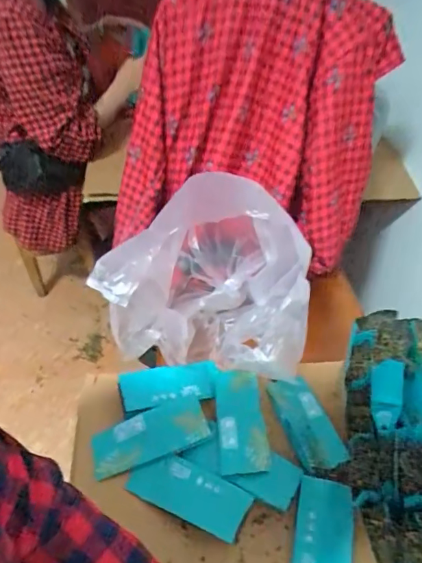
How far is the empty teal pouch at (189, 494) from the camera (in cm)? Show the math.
Opposite edges: (130, 473), (239, 529)
Physical size ≈ 13.1 cm
Size in the image = √((239 - 130)² + (529 - 473)²) = 123 px
Focal length ≈ 440 px
Depth = focal length · physical size / size in the image = 440 · 13.1 / 123 = 46.9 cm
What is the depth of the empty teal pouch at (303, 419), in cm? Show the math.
Opposite edges: (278, 380), (331, 469)
Physical size ≈ 12.6 cm
Size in the image = √((331 - 278)² + (469 - 380)²) = 104 px
Depth = focal length · physical size / size in the image = 440 · 12.6 / 104 = 53.3 cm
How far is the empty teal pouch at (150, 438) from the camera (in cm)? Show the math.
Opposite edges: (92, 458), (204, 415)
Physical size ≈ 13.8 cm
Size in the image = √((204 - 92)² + (458 - 415)²) = 120 px
Depth = focal length · physical size / size in the image = 440 · 13.8 / 120 = 50.6 cm
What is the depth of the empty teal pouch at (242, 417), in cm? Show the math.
Opposite edges: (238, 371), (246, 474)
Physical size ≈ 12.2 cm
Size in the image = √((246 - 238)² + (474 - 371)²) = 103 px
Depth = focal length · physical size / size in the image = 440 · 12.2 / 103 = 52.1 cm
